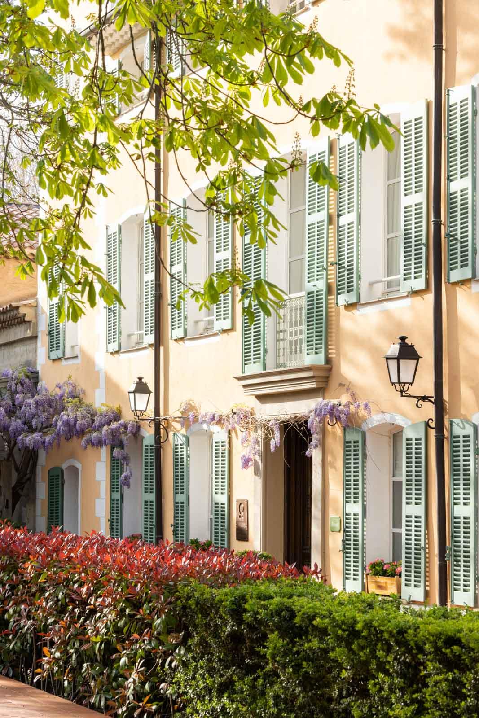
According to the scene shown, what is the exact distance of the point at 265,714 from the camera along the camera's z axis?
18.8 ft

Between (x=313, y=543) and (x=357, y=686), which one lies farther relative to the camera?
(x=313, y=543)

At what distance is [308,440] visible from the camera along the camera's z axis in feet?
46.1

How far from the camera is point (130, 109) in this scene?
59.1ft

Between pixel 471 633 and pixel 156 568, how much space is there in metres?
2.86

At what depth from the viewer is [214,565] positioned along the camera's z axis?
7.20m

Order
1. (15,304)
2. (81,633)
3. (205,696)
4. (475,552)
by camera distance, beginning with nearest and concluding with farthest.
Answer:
(205,696), (81,633), (475,552), (15,304)

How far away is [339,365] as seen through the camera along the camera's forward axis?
12539 mm

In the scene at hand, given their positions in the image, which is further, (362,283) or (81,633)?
(362,283)

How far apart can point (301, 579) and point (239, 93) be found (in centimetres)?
340

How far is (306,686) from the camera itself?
550 centimetres

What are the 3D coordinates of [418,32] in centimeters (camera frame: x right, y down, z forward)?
(194, -354, 1153)

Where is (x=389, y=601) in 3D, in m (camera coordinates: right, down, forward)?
(0.84, 1.35, 5.94)

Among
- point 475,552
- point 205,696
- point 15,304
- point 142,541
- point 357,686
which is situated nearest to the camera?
point 357,686

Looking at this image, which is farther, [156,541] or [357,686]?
[156,541]

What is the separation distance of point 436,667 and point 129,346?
1330cm

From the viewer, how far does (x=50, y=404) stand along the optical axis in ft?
61.9

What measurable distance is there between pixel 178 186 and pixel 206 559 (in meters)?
9.58

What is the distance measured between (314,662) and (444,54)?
7.58m

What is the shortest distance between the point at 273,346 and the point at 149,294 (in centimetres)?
347

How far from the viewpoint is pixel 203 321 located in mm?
15719

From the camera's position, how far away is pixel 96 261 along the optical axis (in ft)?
61.3

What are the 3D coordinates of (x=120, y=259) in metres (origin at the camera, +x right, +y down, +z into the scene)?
(-1.97, -1.66, 17.66)
